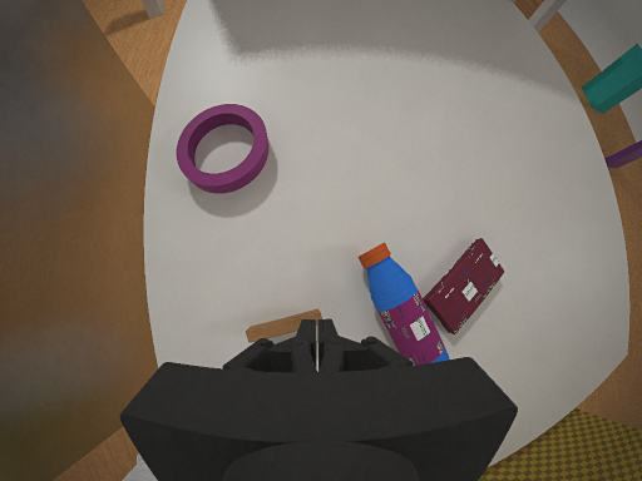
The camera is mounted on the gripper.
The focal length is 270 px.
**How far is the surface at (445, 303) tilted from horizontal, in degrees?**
~0°

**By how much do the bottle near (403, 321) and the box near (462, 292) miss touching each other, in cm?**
~1.0 cm

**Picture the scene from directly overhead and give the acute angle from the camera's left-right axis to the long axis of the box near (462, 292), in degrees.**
~40°

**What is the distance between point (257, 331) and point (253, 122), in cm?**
~21.5 cm

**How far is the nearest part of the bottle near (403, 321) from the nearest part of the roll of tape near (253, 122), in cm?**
~13.7 cm

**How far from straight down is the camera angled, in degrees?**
~10°

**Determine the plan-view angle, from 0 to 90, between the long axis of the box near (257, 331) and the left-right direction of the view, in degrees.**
~16°

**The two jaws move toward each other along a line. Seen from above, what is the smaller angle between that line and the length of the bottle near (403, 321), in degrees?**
~63°

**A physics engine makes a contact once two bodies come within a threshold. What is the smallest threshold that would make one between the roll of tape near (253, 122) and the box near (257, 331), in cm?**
~14.3 cm

